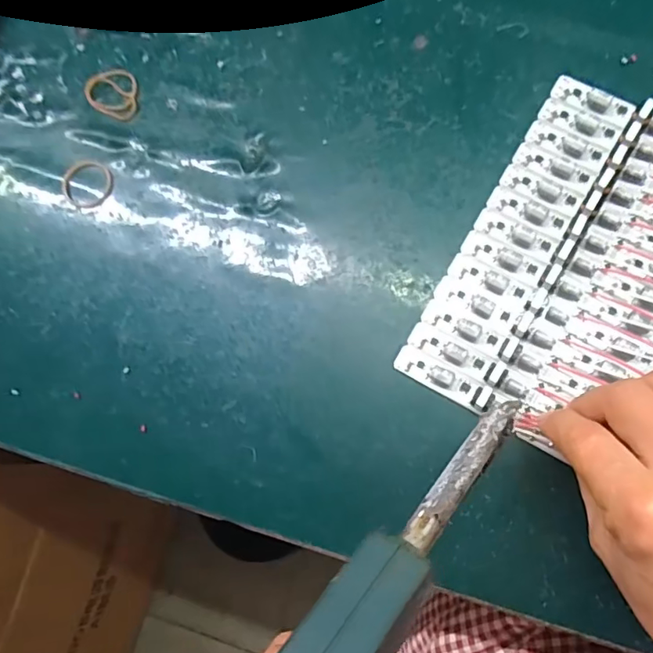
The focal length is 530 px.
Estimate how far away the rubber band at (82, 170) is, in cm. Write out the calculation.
Endpoints: (61, 184), (114, 184)
Real span ≈ 3.3 cm
Span in pixels = 114 − 61 = 53 px
Distance from the camera = focal length × real span ÷ span in pixels = 530 × 3.3 ÷ 53 = 33.0 cm
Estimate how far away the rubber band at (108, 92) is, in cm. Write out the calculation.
Endpoints: (84, 93), (139, 93)
Real span ≈ 3.5 cm
Span in pixels = 139 − 84 = 55 px
Distance from the camera = focal length × real span ÷ span in pixels = 530 × 3.5 ÷ 55 = 33.7 cm
